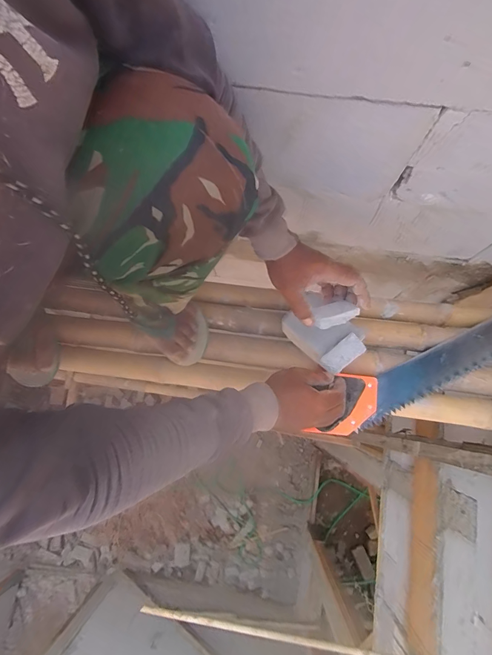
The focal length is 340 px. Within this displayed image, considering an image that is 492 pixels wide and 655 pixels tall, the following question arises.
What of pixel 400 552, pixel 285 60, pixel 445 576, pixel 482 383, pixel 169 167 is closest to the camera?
pixel 169 167

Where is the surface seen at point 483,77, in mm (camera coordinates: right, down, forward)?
(275, -289, 398)

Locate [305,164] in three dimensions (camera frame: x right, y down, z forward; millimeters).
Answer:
(101, -275, 583)

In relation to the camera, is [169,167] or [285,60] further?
[285,60]

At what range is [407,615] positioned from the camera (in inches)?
54.49

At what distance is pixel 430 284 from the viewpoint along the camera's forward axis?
995mm

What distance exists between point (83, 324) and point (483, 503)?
1.205 meters

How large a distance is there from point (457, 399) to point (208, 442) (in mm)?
513

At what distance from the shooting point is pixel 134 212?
0.827 feet

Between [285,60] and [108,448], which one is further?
[285,60]

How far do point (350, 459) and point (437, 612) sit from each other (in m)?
1.356

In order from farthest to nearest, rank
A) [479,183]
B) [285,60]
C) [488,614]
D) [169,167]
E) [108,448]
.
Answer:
[488,614], [479,183], [285,60], [108,448], [169,167]

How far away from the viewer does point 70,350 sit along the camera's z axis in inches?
28.49

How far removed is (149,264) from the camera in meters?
0.323

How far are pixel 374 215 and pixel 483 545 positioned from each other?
101.0 cm

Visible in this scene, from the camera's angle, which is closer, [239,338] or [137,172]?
[137,172]

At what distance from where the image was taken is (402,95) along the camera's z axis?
43.2 cm

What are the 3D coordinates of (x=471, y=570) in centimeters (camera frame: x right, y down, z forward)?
(68.3, 73.6, 104.3)

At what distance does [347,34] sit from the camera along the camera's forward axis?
1.195 ft

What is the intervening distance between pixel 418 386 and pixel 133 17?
668 mm

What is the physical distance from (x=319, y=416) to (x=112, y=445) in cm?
28.6

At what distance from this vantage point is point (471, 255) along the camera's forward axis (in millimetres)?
798

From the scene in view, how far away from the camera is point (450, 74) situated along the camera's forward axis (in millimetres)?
398
